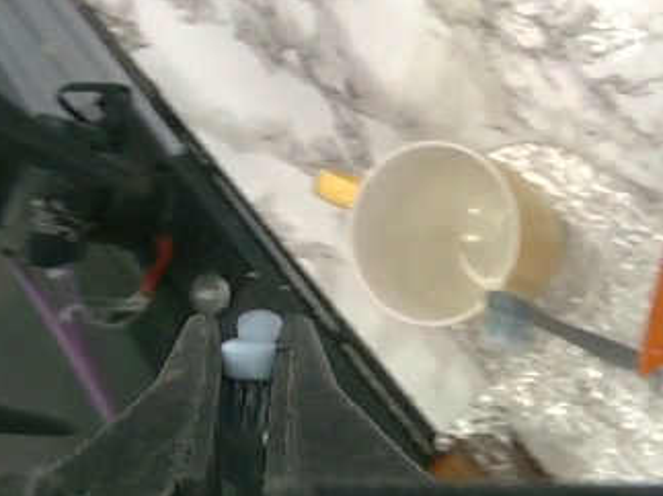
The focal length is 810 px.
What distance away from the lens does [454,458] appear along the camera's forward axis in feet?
1.21

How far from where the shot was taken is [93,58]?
618 millimetres

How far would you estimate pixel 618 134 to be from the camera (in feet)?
1.36

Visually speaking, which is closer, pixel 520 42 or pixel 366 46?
pixel 520 42

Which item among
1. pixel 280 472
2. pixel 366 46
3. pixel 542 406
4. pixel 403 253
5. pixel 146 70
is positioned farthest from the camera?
pixel 146 70

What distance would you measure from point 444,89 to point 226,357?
0.37 meters

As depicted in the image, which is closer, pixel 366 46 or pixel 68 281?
pixel 366 46

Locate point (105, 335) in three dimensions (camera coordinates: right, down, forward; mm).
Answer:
(-168, 65, 594)

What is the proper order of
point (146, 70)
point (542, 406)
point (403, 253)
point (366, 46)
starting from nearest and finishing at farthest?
point (403, 253)
point (542, 406)
point (366, 46)
point (146, 70)

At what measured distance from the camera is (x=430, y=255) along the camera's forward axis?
0.42 meters

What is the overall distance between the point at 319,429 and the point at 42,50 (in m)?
0.64

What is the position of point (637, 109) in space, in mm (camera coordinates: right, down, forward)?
(154, -70, 410)

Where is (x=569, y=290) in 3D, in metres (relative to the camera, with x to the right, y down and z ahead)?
(0.123, 0.022, 0.422)

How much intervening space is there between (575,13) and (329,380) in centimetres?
37.4

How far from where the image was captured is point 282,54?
527mm

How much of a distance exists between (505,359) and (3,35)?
514 millimetres

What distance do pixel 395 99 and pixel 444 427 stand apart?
0.19m

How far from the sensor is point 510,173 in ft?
1.17

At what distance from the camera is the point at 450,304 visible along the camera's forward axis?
38.9 centimetres

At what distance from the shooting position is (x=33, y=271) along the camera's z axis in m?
0.64

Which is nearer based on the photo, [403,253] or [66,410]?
[403,253]

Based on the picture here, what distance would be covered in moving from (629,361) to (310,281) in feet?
0.70

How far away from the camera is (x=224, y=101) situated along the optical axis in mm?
551
